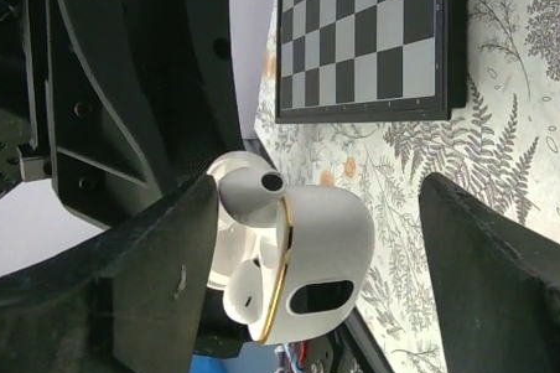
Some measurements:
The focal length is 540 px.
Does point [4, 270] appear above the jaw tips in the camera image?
No.
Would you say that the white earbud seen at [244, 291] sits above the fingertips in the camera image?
No.
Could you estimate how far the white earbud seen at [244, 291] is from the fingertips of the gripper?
From the fingertips, the distance to the white earbud seen at [244, 291] comes to 38 mm.
